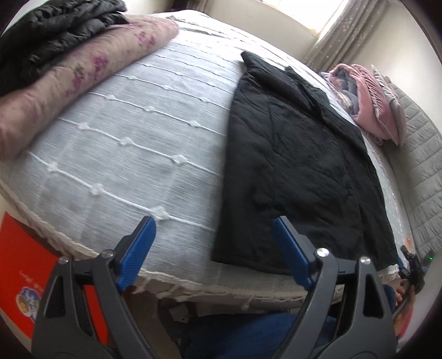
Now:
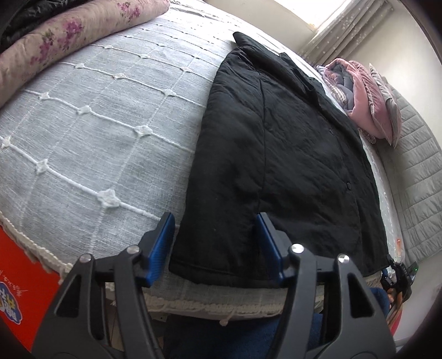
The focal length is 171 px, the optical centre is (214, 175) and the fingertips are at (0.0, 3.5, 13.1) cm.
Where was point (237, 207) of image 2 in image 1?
[255, 215]
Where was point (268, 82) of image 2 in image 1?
[276, 104]
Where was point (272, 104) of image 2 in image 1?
[279, 127]
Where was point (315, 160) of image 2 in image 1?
[317, 173]
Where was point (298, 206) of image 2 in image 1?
[301, 212]
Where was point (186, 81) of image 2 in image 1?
[206, 111]
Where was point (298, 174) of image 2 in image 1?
[302, 187]
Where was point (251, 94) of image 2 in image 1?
[261, 121]
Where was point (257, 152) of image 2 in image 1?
[268, 174]
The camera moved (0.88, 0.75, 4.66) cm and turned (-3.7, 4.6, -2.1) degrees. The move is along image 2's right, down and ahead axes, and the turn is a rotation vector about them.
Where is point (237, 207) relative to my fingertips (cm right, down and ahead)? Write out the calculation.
In image 1: (255, 215)
Lens distortion: small
Without the rotation = (255, 215) rotated by (3.7, -4.6, 2.1) degrees = (239, 204)
Disparity in y = 204 - 207 = -3 px, too small to triangulate
Depth by eye ≈ 12.0 cm
Right of the camera = (x - centre x) * depth / focal length = (237 - 214) * 12.0 / 171 = 1.6 cm
Down from the camera = (y - centre y) * depth / focal length = (207 - 175) * 12.0 / 171 = 2.2 cm
From the fingertips = (right, down, depth) - fingertips = (1.6, 2.2, 12.0) - (0.0, 3.5, 13.1) = (1.6, -1.3, -1.1) cm
Would the fingertips close on that exact spot? maybe
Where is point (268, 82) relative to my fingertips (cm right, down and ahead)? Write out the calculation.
In image 1: (276, 104)
Lens distortion: too large to triangulate
Depth by eye ≈ 26.6 cm
Right of the camera ≈ 10.0 cm
Down from the camera ≈ -16.9 cm
From the fingertips = (right, down, depth) - fingertips = (10.0, -16.9, 26.6) - (0.0, 3.5, 13.1) = (10.0, -20.4, 13.5) cm
Would the fingertips close on that exact spot? no
